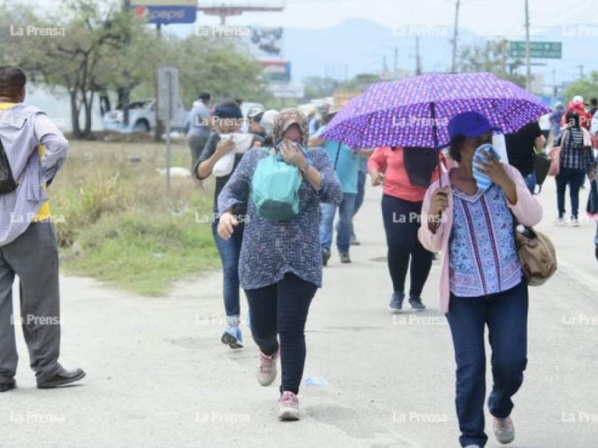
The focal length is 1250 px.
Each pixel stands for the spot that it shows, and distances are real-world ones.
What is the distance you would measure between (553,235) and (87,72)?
37.1m

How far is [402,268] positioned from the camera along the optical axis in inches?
423

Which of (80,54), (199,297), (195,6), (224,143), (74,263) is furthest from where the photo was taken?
(195,6)

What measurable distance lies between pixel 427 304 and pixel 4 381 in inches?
182

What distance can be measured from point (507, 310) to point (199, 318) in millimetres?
4996

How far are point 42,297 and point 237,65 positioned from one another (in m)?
59.2

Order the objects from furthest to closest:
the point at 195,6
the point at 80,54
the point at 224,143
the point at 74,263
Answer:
the point at 195,6 → the point at 80,54 → the point at 74,263 → the point at 224,143

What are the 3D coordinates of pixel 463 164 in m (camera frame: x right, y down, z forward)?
(0.79, -0.28, 5.97)

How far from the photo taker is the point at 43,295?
772cm

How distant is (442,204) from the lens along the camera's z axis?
19.2 ft

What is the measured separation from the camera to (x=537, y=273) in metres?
5.85

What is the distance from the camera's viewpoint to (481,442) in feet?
19.4

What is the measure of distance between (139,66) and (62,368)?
1789 inches

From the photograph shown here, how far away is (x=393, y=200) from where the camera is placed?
10.5m

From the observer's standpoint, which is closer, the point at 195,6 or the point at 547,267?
the point at 547,267

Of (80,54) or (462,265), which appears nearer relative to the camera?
(462,265)

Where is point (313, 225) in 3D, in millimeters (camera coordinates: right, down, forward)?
(79, 11, 6898)

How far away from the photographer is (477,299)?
5.93 metres

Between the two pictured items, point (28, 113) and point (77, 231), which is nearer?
point (28, 113)

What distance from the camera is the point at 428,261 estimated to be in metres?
10.7

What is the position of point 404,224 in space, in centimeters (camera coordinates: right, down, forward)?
(89, 0, 1056)

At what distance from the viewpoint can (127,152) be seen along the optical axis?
3701 cm

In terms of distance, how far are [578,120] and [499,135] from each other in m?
10.6
